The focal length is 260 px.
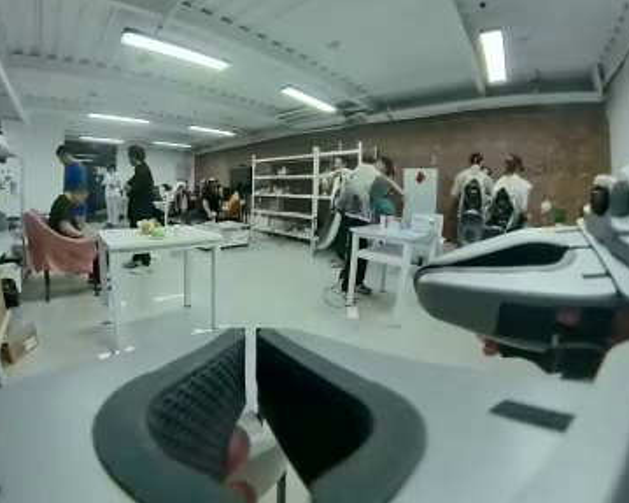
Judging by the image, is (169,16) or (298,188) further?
(298,188)

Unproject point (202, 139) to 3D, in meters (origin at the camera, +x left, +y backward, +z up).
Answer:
(2.525, -5.282, 2.555)

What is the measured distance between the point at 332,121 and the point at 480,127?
2.695 m

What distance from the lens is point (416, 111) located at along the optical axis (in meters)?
4.062

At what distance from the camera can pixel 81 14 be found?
128.1 centimetres

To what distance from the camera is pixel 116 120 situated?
3.869 m

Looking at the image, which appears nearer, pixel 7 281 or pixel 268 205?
pixel 7 281

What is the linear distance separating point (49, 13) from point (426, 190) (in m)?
5.374

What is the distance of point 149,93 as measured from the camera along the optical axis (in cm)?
356.3

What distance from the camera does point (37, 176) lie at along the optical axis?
322.1cm

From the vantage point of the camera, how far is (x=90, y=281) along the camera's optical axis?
232.5cm

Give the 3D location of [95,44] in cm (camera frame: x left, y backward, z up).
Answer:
(255.5, -182.6, 245.1)

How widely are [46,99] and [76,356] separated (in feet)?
17.260

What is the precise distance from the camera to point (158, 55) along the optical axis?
94.99 inches

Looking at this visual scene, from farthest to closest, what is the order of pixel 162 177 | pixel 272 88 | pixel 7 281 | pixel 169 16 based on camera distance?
pixel 162 177
pixel 272 88
pixel 169 16
pixel 7 281

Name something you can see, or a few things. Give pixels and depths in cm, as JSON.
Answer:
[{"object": "table", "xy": [155, 240], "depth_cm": 150.4}]

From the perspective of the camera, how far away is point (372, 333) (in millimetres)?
2224

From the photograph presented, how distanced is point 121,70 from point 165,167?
3087 millimetres
